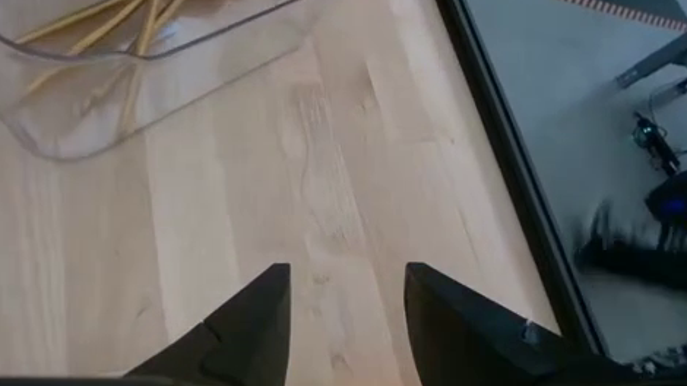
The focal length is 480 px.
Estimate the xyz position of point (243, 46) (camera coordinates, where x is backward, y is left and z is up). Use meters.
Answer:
(-0.347, 0.075, 0.109)

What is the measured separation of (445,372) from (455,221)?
0.301 m

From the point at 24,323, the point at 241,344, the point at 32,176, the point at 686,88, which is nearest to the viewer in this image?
the point at 241,344

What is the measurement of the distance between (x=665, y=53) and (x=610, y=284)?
4.189 ft

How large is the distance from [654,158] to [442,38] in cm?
234.5

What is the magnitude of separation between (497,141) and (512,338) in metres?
0.389

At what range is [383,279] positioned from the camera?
1.062 ft

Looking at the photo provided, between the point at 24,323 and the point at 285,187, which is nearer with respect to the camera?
the point at 24,323

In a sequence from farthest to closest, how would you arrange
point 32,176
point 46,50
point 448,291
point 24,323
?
point 46,50 → point 32,176 → point 24,323 → point 448,291

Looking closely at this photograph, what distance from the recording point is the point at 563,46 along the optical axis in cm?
242.4

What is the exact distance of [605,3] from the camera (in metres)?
2.847

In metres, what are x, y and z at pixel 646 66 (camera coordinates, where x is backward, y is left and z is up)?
(-2.471, -1.488, 0.624)

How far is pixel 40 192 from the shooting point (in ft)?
0.780

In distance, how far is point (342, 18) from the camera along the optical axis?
16.28 inches

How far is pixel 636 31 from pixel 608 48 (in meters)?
0.424

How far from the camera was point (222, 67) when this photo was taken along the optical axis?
0.330 m

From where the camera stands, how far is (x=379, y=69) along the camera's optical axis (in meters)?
0.409

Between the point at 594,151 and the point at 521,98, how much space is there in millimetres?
420

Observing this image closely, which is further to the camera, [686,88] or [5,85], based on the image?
[686,88]

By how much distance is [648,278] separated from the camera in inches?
76.96

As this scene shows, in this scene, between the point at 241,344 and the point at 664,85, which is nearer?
the point at 241,344

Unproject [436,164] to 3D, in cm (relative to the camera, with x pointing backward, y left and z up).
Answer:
(-39.5, -7.4, 2.3)

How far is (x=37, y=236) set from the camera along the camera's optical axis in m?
0.229
